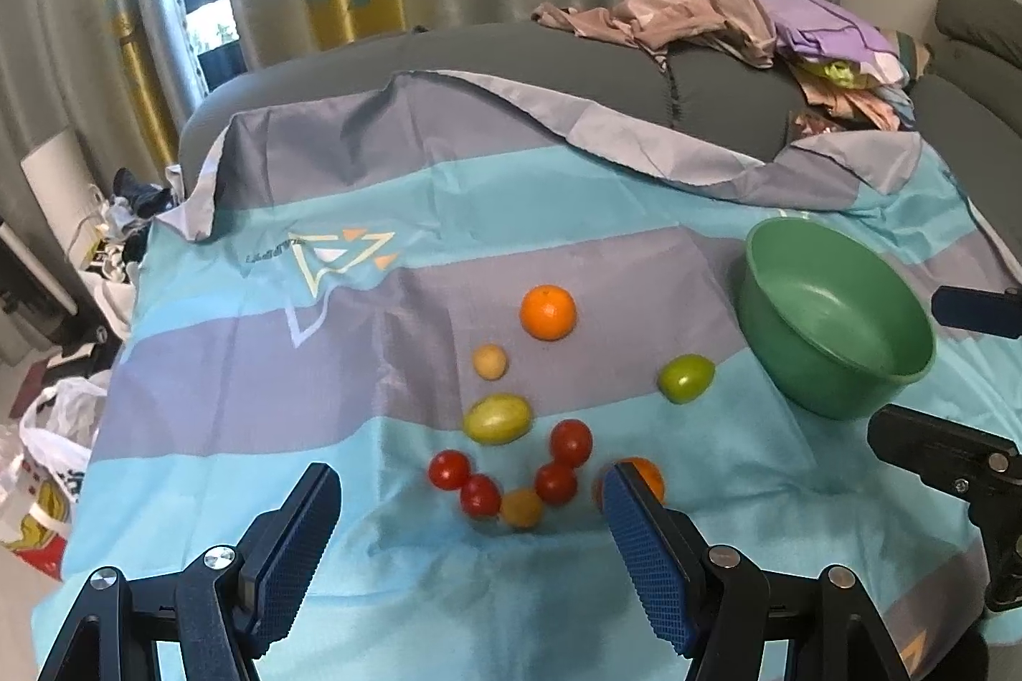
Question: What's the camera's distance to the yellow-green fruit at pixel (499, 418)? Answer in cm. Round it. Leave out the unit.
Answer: 29

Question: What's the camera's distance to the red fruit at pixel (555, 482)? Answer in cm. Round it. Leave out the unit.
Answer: 26

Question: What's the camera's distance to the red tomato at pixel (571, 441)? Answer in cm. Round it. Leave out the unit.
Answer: 27

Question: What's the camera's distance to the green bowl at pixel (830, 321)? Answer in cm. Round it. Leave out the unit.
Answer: 34

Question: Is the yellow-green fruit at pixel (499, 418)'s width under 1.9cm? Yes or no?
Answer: No.

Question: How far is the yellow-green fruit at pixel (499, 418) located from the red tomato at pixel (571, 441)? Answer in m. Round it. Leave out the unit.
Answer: 0.05

